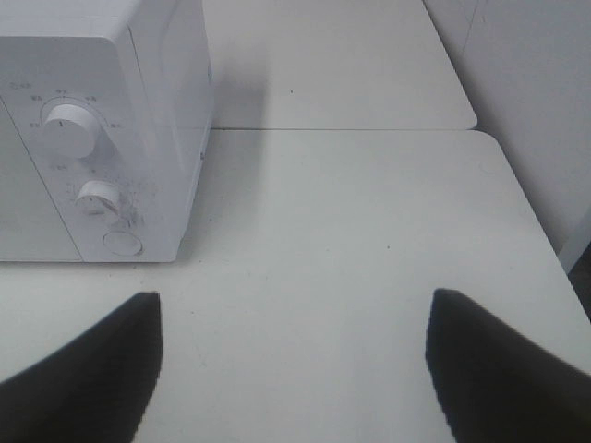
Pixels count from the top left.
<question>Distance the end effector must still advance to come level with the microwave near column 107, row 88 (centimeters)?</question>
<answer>23.4 centimeters.</answer>
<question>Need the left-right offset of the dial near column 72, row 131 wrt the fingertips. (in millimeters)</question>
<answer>Left: 154 millimeters.</answer>
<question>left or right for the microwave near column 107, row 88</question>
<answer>Left.</answer>
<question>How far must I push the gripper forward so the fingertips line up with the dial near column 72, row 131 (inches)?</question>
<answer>9.1 inches.</answer>
